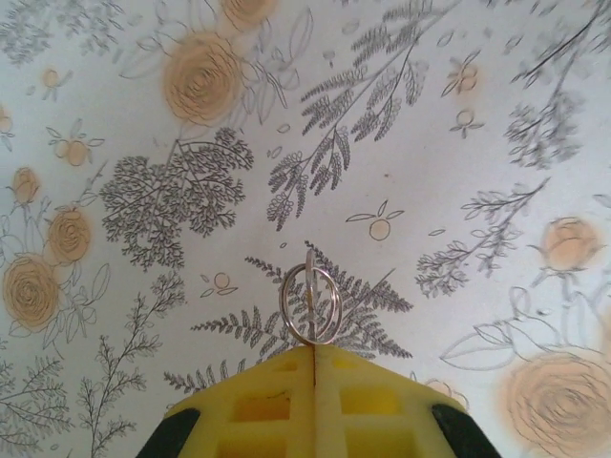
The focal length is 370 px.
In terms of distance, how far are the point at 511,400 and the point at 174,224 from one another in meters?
0.157

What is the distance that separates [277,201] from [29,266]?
14.7 cm

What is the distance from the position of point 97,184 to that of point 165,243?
49 millimetres

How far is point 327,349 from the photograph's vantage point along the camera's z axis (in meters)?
0.088

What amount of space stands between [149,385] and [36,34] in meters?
0.190

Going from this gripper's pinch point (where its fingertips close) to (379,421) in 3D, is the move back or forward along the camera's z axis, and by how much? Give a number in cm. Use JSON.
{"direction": "back", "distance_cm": 3.4}

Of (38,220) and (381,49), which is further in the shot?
(38,220)

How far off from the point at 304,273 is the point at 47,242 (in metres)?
0.142

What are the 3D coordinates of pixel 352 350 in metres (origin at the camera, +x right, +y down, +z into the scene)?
(0.018, 0.049, 0.152)

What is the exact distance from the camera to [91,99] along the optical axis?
0.604ft

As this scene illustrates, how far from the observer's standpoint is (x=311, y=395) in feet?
0.221

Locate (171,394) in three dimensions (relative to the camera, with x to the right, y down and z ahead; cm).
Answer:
(-6.6, 7.9, 17.6)

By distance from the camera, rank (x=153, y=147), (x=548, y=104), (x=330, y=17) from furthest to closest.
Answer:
(x=153, y=147)
(x=330, y=17)
(x=548, y=104)

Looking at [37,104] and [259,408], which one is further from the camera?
[37,104]

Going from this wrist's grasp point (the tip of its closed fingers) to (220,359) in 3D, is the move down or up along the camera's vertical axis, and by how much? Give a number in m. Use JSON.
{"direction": "down", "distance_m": 0.025}

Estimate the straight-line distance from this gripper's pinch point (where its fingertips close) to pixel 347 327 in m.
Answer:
0.060

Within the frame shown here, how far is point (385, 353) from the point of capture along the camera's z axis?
0.486ft

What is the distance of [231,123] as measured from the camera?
0.163 meters

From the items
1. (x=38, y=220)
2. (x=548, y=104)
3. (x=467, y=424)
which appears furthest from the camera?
(x=38, y=220)

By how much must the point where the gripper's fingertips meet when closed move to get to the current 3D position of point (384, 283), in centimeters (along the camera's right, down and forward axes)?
(2.8, -1.3, 5.4)

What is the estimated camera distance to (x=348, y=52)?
0.148 meters

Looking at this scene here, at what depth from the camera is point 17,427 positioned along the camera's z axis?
20.4 centimetres

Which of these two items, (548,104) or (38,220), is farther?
(38,220)

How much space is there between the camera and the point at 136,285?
0.590 ft

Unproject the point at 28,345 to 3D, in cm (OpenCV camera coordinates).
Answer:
(-15.3, 6.3, 20.1)

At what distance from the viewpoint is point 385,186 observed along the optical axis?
0.146 m
